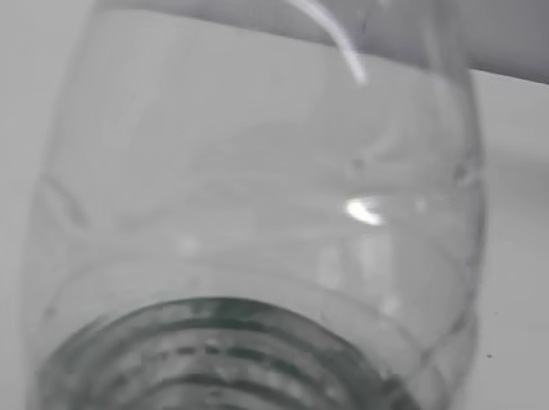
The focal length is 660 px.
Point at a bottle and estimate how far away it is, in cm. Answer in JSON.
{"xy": [254, 245], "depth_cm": 31.2}
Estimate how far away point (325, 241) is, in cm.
32.4
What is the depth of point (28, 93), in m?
0.41
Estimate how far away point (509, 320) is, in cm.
28.3
